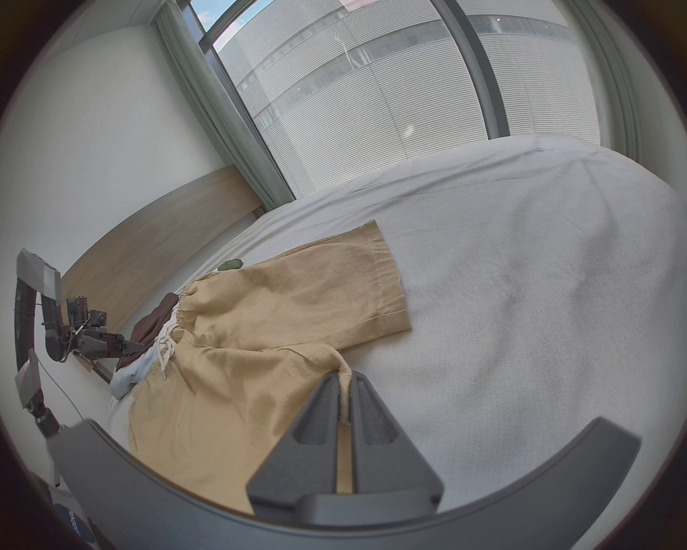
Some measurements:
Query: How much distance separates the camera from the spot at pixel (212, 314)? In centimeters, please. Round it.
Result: 29 cm
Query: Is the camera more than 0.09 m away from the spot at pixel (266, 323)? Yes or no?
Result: Yes
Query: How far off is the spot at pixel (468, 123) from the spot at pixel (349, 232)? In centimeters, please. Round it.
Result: 104 cm
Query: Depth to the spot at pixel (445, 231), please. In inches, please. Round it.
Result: 8 in
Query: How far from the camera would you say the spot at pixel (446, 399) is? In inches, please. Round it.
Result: 3 in
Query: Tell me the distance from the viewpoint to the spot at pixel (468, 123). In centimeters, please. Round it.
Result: 68 cm
